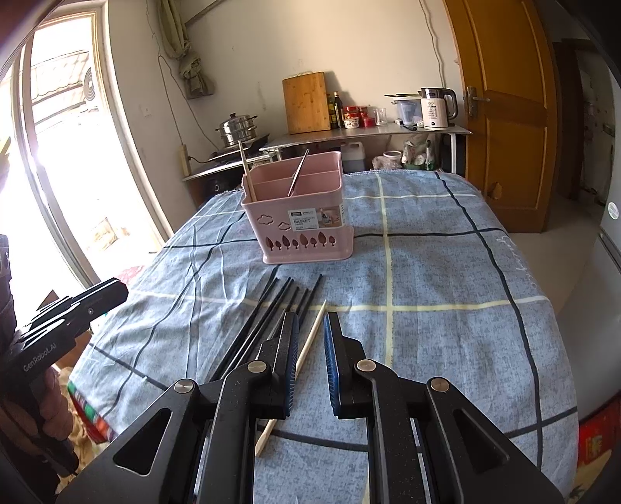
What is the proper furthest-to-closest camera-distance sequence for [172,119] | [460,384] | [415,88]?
[172,119] → [415,88] → [460,384]

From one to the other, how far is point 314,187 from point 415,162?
4.538 feet

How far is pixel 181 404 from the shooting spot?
0.056 m

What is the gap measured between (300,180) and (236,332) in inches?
9.17

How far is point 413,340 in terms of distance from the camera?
0.734 feet

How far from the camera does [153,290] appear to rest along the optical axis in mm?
405

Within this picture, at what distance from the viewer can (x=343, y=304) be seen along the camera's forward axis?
0.946 feet

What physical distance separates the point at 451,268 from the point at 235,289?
12.50 inches

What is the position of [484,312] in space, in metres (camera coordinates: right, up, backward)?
(0.204, -0.060, -0.218)

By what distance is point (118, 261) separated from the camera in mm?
2379

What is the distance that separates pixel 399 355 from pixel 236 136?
1.593 m

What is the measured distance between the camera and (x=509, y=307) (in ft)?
0.678

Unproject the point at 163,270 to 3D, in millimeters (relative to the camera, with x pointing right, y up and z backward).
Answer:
(-321, -21, -456)

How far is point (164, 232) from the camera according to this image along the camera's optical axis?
1.471m

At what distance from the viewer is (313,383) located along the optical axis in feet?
0.704

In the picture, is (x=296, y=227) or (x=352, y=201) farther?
(x=352, y=201)

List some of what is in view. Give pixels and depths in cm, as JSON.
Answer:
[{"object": "wooden chopstick", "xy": [306, 347], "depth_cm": 24.7}, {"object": "pink divided utensil basket", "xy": [300, 211], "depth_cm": 32.4}]
